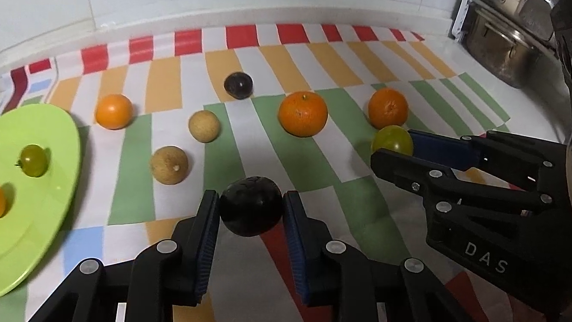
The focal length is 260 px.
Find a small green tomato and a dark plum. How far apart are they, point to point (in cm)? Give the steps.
Small green tomato: pixel (34, 160), depth ≈ 16.5 cm
Dark plum: pixel (239, 85), depth ≈ 24.9 cm
Gap in the image plane ≈ 18.5 cm
Depth gap = 24.9 - 16.5 = 8.4 cm
Distance = sqrt(gap in the image plane^2 + depth gap^2) = sqrt(18.5^2 + 8.4^2) = 20.3 cm
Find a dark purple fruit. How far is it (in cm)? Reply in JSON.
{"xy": [250, 210], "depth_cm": 11.0}
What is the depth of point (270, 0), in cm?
35.0
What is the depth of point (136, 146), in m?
0.214
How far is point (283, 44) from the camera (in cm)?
35.3
